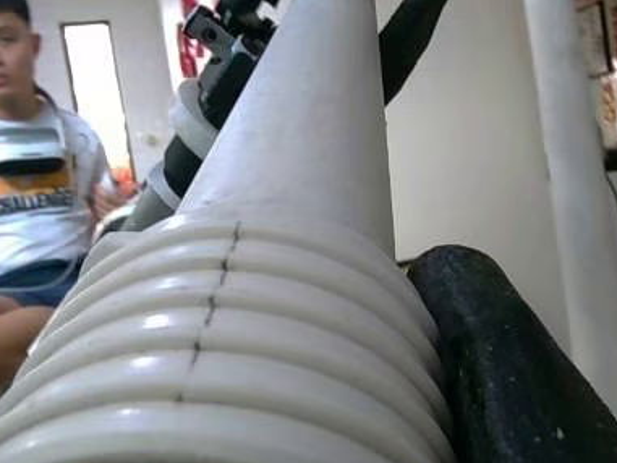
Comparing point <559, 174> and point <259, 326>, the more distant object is point <559, 174>.
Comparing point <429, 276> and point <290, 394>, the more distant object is point <429, 276>.
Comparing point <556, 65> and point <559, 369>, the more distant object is point <556, 65>.
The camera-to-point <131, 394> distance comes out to 6.3 centimeters.
